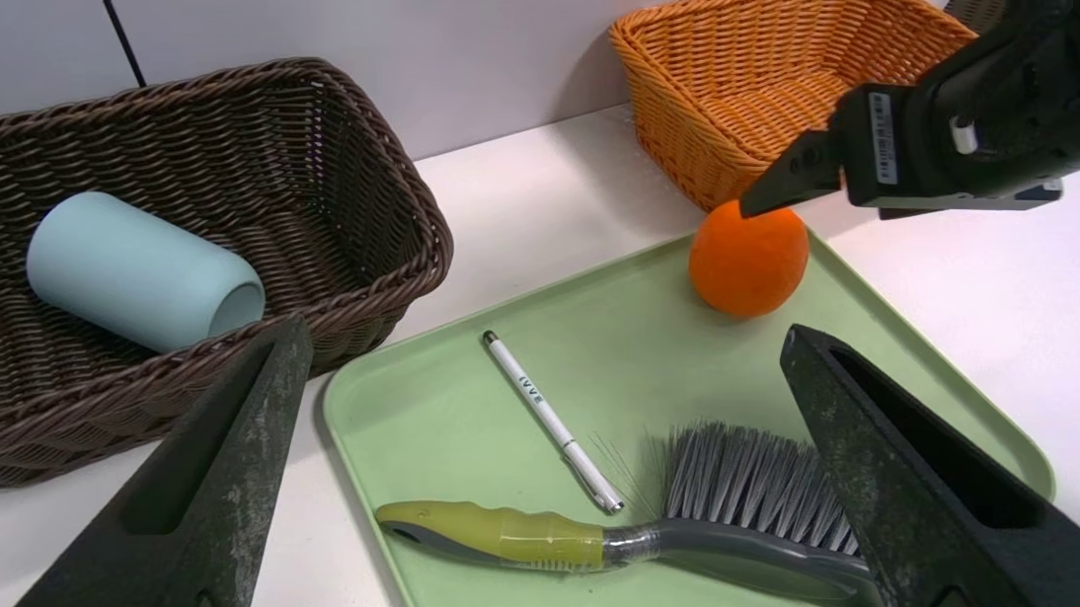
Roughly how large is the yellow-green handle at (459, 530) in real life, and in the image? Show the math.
True span: about 11.4 cm
Edges: (377, 520), (602, 548)
Span in pixels = sqrt((602 - 377)^2 + (548 - 520)^2) = 227 px
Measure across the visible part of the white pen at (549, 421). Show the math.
True span: about 13.5 cm
Edges: (484, 334), (616, 510)
Span in pixels = sqrt((616 - 484)^2 + (510 - 334)^2) = 220 px
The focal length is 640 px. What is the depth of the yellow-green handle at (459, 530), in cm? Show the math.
Depth = focal length * true span / span in pixels = 640 * 11.4 / 227 = 32.1 cm
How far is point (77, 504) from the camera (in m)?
0.338
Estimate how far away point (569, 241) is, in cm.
47.3
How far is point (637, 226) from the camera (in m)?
0.487
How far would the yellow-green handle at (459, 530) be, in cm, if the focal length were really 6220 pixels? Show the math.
Depth = focal length * true span / span in pixels = 6220 * 11.4 / 227 = 312.4 cm
